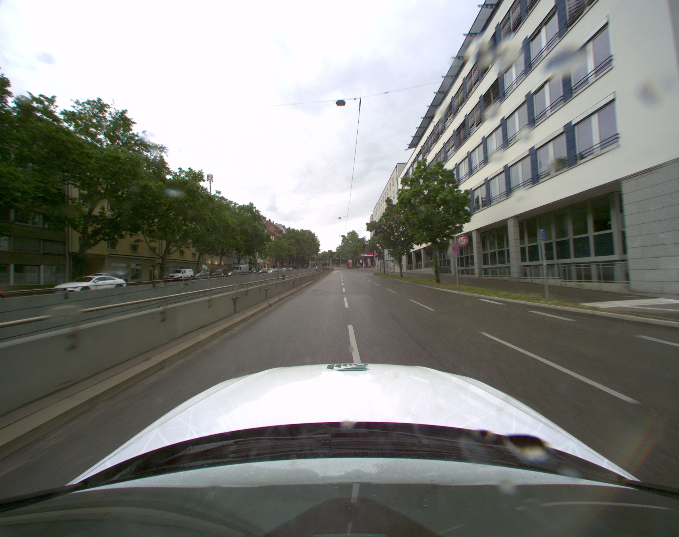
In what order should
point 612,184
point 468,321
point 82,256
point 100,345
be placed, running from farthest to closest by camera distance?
point 82,256 → point 612,184 → point 468,321 → point 100,345

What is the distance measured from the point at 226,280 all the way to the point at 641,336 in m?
29.7

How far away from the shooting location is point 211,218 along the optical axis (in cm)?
4327

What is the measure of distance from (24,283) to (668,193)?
50950 millimetres

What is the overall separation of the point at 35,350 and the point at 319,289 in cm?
1488

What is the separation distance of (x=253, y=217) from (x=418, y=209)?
59.6 m

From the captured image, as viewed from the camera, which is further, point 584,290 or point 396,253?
point 396,253

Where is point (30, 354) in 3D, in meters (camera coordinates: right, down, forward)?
(-3.39, 0.93, 2.75)

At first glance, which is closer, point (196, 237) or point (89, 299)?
point (89, 299)

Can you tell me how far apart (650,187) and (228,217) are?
182 feet

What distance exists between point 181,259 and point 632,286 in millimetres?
62509

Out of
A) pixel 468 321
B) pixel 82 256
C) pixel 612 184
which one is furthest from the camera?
pixel 82 256

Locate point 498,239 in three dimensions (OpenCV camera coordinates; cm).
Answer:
(1407, -245, 2322)

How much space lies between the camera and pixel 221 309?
23.5ft

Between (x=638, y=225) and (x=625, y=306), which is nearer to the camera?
(x=625, y=306)

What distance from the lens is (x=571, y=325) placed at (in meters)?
6.22

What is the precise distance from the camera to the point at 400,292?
48.9 feet

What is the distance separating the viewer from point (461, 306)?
958 cm

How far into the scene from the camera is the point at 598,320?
22.4 feet

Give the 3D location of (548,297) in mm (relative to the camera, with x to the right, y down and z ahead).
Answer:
(8023, 1178, 10000)

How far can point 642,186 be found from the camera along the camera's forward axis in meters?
10.4

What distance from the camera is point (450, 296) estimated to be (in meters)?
12.3

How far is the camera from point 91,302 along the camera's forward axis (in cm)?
1247
